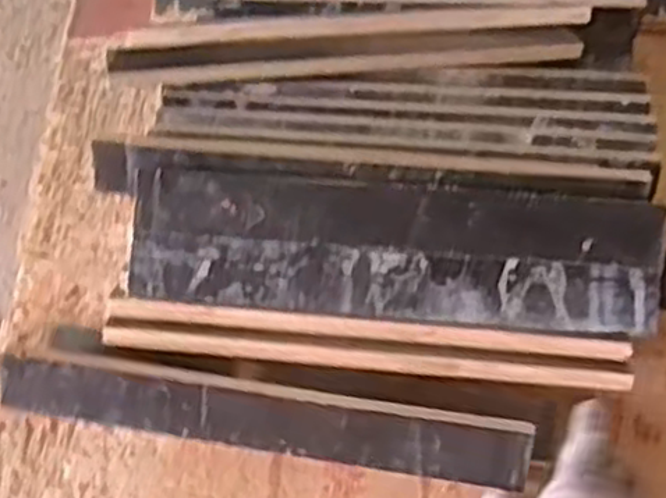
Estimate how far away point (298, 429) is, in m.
0.649
